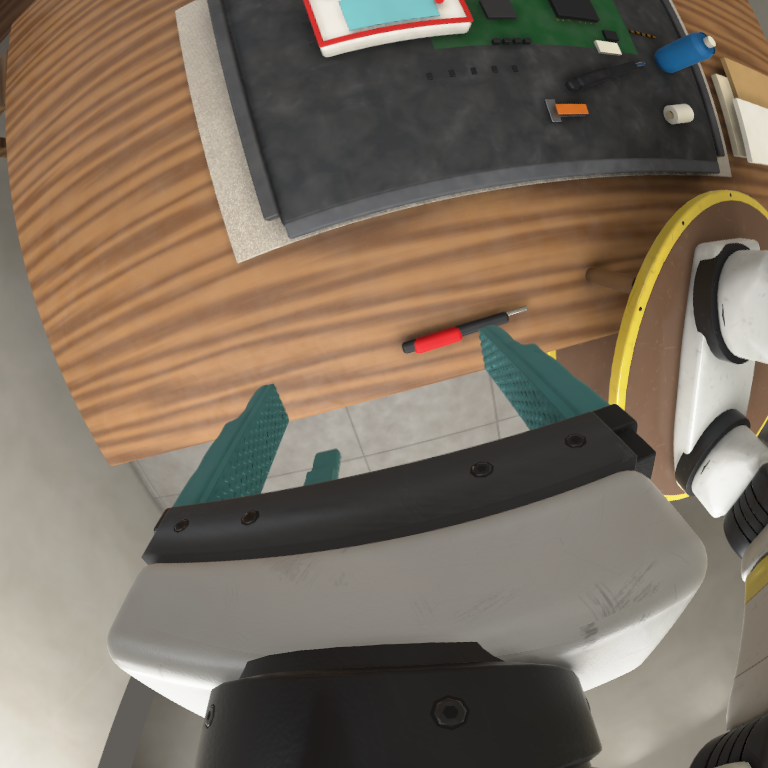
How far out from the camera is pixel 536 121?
0.396 m

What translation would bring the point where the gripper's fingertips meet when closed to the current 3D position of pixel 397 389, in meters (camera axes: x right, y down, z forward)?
(0.025, 0.013, 0.417)

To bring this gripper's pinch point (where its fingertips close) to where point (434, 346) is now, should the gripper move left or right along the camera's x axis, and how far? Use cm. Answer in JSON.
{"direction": "right", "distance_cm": 8.1}

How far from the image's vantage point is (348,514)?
0.066 metres

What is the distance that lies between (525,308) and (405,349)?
8.15 inches

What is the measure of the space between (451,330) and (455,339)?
0.051ft

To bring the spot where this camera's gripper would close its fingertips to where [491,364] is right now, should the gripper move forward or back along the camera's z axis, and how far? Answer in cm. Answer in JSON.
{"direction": "back", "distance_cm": 1.9}

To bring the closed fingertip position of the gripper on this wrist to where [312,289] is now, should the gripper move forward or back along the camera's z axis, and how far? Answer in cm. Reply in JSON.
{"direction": "forward", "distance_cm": 35.0}

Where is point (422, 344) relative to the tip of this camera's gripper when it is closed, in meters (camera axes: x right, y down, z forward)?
(0.062, -0.057, 0.365)

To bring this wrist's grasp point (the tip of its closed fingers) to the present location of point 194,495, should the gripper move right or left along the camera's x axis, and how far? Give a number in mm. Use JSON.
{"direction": "left", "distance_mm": 60}

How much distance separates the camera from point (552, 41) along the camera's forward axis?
0.333 meters

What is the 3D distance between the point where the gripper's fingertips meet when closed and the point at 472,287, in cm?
40.8

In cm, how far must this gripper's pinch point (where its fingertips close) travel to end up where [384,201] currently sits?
35.9

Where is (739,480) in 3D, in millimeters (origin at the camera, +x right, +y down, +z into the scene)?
(533, 145, 331)

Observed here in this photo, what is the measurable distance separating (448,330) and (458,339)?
0.021 metres

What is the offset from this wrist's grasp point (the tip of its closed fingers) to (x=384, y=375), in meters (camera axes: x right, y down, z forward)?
(0.003, -0.010, 0.407)

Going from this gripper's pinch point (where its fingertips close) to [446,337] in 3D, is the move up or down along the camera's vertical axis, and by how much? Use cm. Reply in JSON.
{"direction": "up", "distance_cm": 6.8}

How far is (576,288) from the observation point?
538 millimetres

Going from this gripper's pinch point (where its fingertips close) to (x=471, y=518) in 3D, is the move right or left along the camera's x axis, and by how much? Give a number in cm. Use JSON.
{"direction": "right", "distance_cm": 1.8}

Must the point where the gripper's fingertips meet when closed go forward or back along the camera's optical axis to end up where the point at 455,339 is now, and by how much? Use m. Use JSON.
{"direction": "forward", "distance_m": 0.363}
